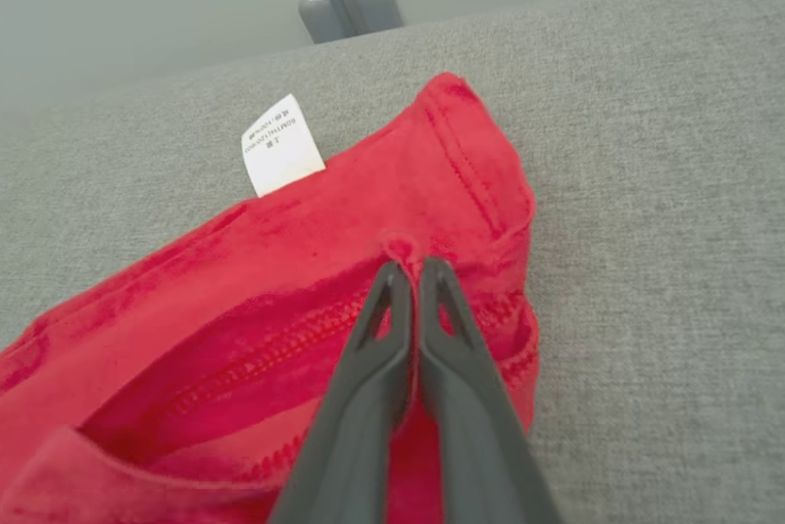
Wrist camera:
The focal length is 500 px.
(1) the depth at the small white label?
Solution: 0.180 meters
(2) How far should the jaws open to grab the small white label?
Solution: 0.025 meters
